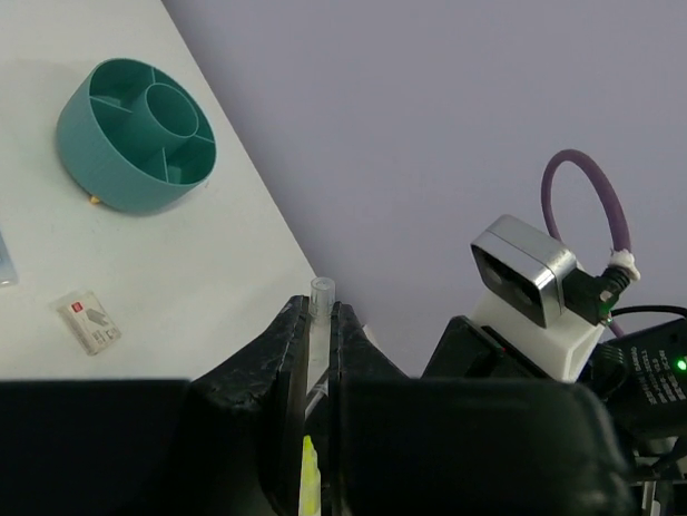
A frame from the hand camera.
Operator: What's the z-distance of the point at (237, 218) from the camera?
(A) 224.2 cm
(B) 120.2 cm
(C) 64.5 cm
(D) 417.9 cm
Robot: C
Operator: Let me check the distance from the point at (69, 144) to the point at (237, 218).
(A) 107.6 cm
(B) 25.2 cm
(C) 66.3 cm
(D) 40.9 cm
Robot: B
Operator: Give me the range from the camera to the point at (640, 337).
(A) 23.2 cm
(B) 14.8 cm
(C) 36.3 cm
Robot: A
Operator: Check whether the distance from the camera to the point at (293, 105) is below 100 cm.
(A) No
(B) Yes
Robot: B
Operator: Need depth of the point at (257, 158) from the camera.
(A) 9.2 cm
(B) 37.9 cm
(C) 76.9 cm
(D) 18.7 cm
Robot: C
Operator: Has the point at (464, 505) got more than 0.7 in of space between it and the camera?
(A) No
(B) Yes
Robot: B
